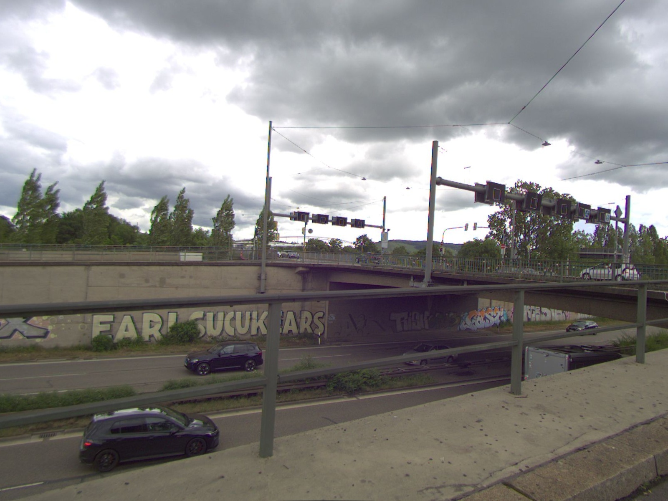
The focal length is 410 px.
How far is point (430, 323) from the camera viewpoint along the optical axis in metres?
46.0

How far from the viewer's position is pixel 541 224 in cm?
7864

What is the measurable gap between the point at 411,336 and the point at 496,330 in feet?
43.1

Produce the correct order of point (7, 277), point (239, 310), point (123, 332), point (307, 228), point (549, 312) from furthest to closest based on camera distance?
point (549, 312), point (307, 228), point (239, 310), point (123, 332), point (7, 277)

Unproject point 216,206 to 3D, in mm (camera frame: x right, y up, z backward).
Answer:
(-13256, 4742, -46350)

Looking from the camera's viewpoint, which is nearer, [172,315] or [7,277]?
[7,277]

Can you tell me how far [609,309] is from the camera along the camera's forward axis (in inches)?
718

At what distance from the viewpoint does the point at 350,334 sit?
39.7m

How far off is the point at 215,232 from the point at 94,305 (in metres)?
17.1

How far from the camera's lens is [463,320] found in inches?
1929

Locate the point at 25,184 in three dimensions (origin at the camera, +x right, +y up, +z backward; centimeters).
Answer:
(-2678, 547, -3540)

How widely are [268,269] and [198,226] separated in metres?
21.2

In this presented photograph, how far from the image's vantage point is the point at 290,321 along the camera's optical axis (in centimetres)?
3689

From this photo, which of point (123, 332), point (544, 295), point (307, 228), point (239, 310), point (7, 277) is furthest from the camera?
point (307, 228)

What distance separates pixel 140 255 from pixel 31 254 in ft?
26.0

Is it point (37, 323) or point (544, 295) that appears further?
point (37, 323)

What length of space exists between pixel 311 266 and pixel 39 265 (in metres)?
20.8

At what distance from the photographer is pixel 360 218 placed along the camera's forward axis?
6177 centimetres

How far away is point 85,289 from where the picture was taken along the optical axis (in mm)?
28823

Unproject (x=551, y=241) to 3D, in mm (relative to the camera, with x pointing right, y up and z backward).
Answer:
(42270, 1721, -80419)

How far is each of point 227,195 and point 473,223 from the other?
3333 cm

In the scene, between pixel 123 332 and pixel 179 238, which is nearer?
pixel 123 332

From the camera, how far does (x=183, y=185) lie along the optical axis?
164ft
